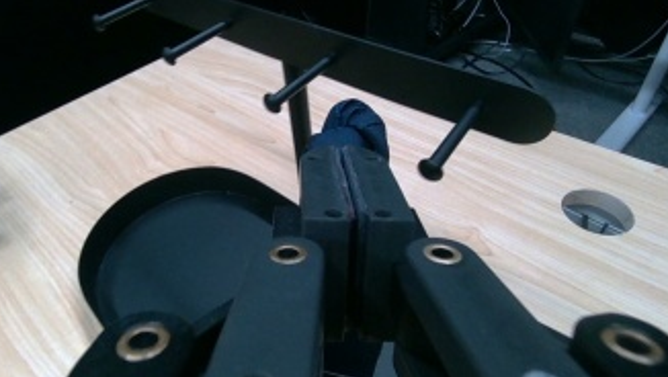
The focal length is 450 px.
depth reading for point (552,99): 1.544 meters
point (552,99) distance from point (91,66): 1.424 meters
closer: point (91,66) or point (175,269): Point (175,269)
